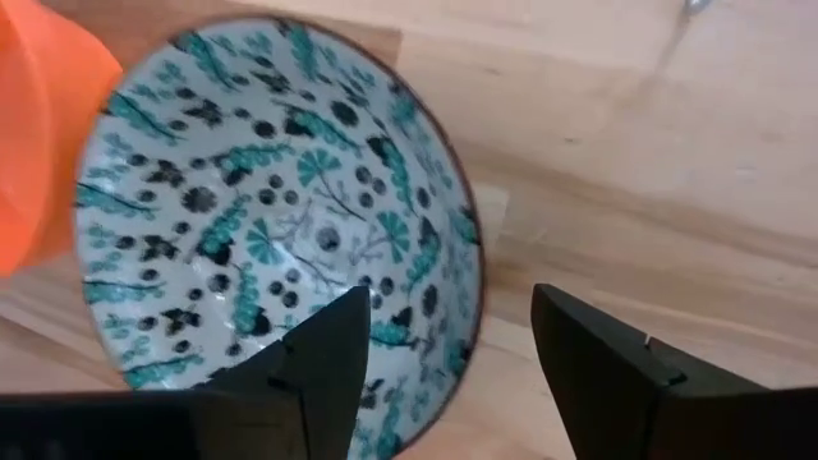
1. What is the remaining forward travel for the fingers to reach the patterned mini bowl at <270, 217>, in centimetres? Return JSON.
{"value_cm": 4.9}
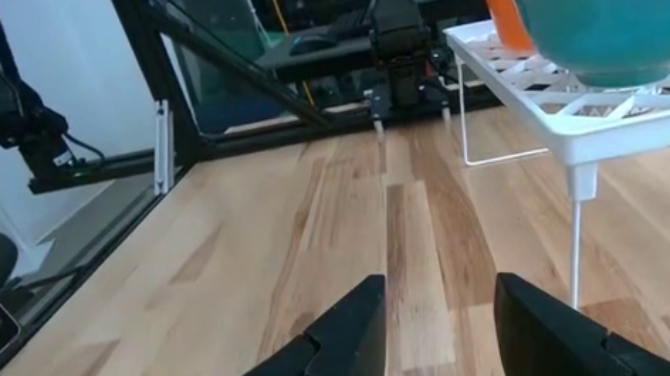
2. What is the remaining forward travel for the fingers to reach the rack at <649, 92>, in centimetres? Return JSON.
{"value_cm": 13.4}
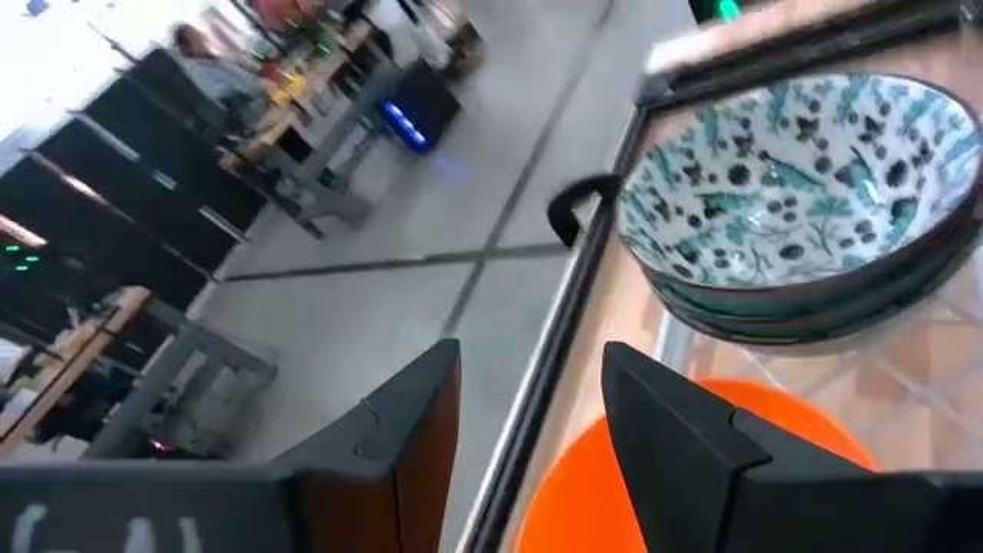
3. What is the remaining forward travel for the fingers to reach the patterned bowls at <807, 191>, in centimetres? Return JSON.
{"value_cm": 12.6}
